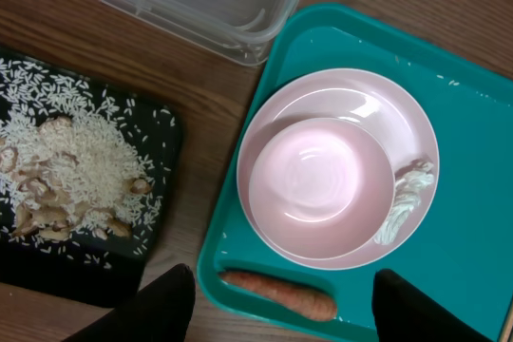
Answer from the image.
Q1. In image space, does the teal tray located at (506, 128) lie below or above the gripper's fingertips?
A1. above

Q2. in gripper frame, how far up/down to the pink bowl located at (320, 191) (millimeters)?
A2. down: 74

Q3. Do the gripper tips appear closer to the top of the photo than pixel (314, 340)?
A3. yes

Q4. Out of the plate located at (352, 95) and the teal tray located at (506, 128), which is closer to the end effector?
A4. plate

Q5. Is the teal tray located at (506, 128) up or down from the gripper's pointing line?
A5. down

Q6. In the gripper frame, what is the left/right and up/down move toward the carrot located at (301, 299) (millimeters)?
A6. right: 17 and down: 174

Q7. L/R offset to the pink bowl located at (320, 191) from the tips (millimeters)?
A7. right: 34

